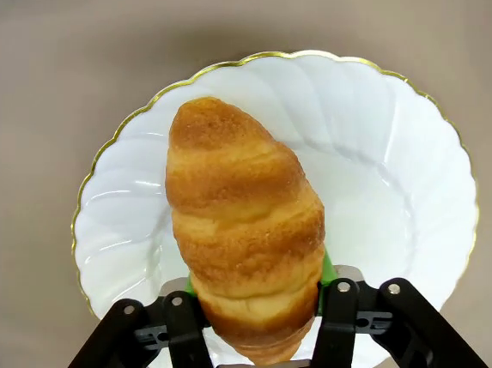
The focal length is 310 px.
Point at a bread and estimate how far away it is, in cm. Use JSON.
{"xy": [244, 223], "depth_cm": 9.7}
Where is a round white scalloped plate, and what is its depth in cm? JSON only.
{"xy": [390, 171], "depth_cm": 13.1}
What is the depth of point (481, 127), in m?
0.135
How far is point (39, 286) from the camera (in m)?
0.166
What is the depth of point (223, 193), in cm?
9.7
